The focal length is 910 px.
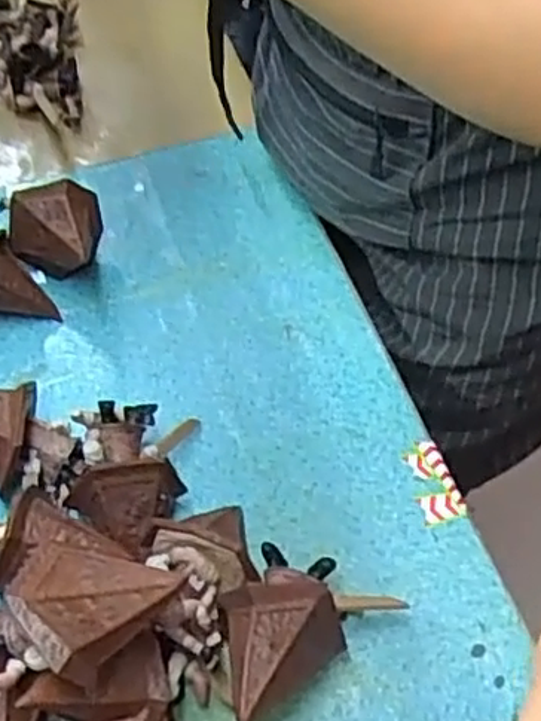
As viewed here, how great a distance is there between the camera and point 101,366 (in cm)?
57.8

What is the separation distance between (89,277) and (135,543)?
0.216 metres

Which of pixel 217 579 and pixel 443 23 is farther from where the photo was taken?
pixel 217 579

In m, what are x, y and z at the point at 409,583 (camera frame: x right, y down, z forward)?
(0.076, 0.122, 0.494)

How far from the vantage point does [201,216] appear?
25.66 inches

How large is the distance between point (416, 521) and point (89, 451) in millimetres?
189

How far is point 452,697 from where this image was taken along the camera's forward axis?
45.8 centimetres

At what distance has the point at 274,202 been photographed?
660mm

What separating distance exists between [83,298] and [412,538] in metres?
0.269

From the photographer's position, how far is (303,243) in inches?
25.17

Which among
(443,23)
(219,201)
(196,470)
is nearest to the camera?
(443,23)

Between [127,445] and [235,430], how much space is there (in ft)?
0.272

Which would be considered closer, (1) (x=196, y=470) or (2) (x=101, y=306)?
(1) (x=196, y=470)

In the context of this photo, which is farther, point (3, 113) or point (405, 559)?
point (3, 113)

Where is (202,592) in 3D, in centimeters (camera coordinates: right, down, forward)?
(-3.5, 11.9, 45.6)

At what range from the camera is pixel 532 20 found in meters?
0.372

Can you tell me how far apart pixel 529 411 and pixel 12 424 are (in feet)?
1.182

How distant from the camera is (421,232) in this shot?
573mm

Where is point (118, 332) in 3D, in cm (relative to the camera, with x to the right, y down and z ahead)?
(-10.1, -1.8, 59.5)

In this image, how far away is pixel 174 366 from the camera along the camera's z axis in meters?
0.581

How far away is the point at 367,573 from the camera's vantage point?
19.55 inches

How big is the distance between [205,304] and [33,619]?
28.9 cm

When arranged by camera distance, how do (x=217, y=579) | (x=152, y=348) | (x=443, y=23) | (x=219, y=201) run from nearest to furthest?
(x=443, y=23) < (x=217, y=579) < (x=152, y=348) < (x=219, y=201)
